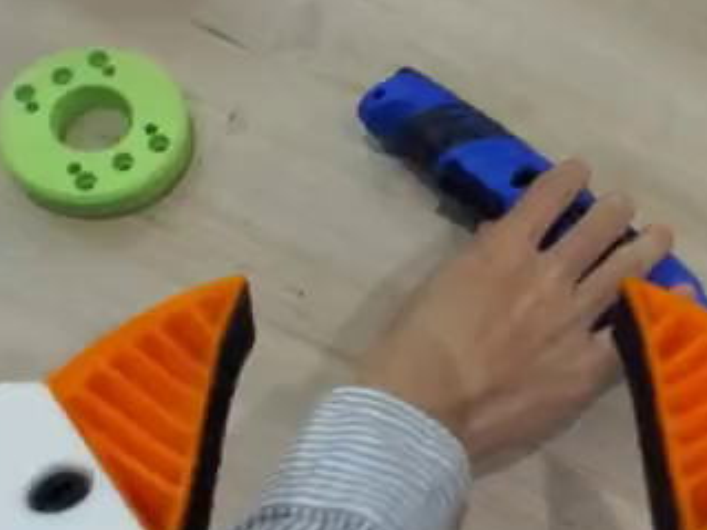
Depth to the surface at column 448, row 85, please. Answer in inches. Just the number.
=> 16.6
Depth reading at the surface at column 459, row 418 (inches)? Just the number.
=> 11.9
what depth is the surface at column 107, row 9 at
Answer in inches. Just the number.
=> 16.8
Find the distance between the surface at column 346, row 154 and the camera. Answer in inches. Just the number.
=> 16.5
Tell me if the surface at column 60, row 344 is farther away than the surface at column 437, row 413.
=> yes
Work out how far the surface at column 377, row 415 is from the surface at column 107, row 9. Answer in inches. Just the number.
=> 10.9
